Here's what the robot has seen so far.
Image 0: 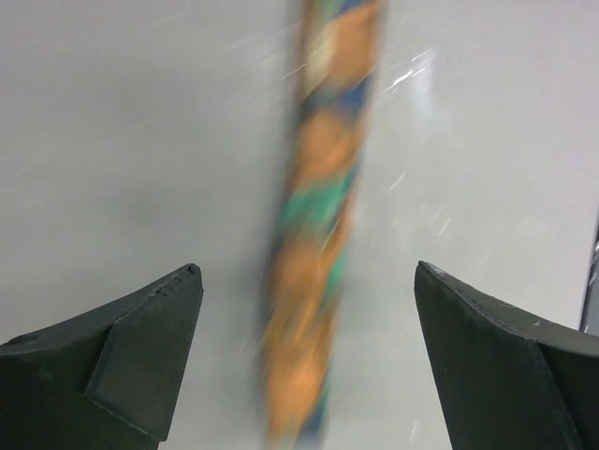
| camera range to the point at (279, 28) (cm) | 18.3 |
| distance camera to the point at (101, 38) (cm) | 17.3 |
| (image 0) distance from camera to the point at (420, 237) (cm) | 20.7 |
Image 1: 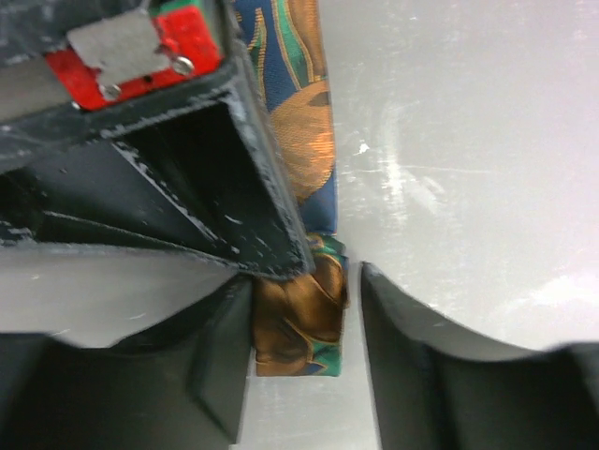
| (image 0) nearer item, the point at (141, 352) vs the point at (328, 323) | point at (141, 352) |
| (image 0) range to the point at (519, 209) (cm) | 21.2 |
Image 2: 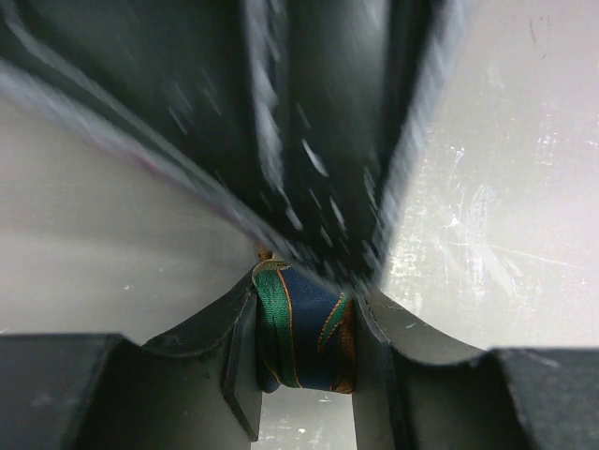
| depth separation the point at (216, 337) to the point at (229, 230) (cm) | 7.3 |
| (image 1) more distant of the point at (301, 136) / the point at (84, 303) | point at (84, 303) |
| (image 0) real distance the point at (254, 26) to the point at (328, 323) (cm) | 15.5 |
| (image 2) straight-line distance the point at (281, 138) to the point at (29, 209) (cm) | 13.4 |
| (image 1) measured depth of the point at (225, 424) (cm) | 9.6 |
